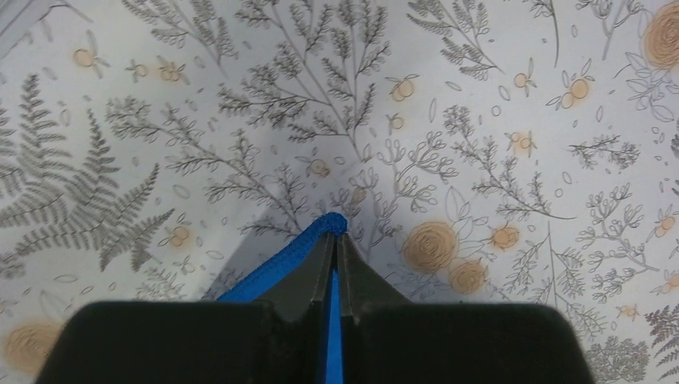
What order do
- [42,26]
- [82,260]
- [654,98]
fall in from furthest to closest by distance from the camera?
[654,98]
[82,260]
[42,26]

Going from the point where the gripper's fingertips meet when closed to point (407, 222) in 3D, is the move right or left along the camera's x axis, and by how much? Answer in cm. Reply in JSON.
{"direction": "right", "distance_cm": 4.7}

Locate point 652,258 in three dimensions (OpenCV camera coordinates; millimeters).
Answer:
(246, 51, 269)

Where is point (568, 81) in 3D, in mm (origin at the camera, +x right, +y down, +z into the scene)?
(144, -72, 216)

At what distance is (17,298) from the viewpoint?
208mm

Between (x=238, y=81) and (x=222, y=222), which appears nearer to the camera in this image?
(x=238, y=81)

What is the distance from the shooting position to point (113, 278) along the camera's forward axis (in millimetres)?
213

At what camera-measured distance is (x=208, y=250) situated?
0.216 metres

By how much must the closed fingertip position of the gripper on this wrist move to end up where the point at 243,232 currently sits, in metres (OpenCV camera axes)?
(-0.058, 0.004, 0.067)

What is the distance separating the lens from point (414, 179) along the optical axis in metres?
0.221

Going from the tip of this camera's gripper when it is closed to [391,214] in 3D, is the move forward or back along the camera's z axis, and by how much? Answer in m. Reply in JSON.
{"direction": "forward", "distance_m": 0.077}

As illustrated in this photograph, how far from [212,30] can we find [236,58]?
0.018 meters

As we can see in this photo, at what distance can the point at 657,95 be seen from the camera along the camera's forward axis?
0.227m

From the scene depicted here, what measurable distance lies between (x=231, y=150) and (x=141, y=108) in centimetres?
5.2

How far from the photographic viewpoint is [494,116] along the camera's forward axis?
0.216 metres

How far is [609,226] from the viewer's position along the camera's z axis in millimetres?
254

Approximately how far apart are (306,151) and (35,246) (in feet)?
0.554

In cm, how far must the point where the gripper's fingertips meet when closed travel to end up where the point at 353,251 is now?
3.3

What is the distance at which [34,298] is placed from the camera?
210mm

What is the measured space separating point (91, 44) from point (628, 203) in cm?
35.8

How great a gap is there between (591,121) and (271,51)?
21.0 centimetres

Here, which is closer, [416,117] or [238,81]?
[238,81]

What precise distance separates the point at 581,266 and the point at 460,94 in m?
0.170

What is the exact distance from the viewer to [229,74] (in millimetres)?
188

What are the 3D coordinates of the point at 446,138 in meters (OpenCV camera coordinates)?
(0.066, -0.035, 0.216)

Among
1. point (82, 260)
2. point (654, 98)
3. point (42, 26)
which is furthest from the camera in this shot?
point (654, 98)
